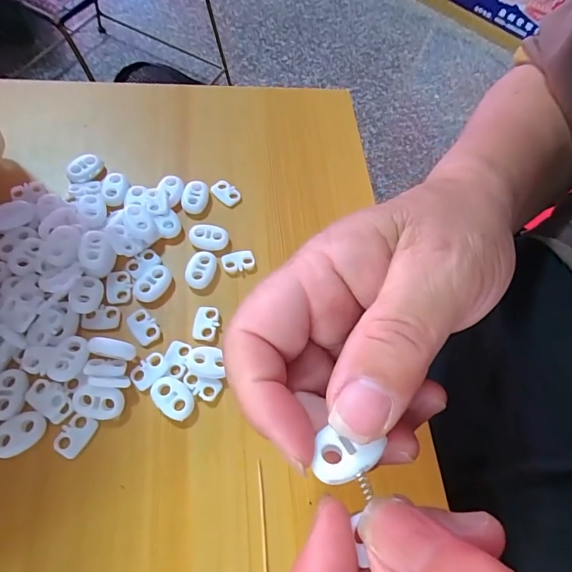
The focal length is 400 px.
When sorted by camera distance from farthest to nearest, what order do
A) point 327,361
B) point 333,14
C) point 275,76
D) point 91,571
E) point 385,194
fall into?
point 333,14, point 275,76, point 385,194, point 91,571, point 327,361

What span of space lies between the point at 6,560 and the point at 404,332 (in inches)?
7.05

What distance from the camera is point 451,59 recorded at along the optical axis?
1.26 meters

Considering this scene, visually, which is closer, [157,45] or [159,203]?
[159,203]

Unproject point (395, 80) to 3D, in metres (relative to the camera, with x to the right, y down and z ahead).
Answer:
(0.319, -0.596, 1.172)

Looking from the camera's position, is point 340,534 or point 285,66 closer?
point 340,534

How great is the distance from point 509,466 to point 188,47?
1354mm

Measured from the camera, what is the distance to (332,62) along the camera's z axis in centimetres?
119.0

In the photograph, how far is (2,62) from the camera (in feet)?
3.73

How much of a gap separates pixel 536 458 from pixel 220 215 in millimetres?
210

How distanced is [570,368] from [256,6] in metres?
1.49

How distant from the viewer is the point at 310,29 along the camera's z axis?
1.27 m

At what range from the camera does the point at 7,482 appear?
170mm

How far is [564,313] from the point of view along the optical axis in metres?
0.21

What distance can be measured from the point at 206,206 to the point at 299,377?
0.15 m

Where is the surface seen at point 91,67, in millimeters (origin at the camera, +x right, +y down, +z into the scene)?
(-550, -619, 1135)

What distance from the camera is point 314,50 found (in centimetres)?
121.4

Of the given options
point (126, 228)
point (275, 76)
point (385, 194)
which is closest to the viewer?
point (126, 228)

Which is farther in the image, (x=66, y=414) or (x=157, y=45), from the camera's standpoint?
(x=157, y=45)

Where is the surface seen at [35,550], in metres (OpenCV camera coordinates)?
(-0.101, 0.106, 0.162)

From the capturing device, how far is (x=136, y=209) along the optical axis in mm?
224

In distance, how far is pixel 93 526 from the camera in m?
0.17

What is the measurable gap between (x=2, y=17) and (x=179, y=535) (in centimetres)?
139.4
